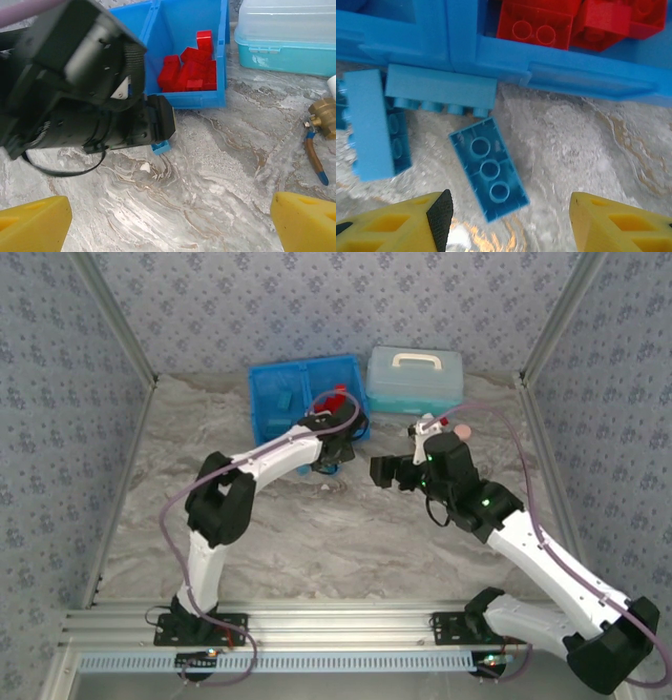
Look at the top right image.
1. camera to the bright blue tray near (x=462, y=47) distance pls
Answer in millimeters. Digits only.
94
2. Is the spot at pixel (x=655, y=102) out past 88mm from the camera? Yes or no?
yes
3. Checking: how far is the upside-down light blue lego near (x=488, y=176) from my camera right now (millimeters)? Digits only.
134
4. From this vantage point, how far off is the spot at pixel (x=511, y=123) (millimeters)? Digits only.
158
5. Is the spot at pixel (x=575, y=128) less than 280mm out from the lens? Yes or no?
yes
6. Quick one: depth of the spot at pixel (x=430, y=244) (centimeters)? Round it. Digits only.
7
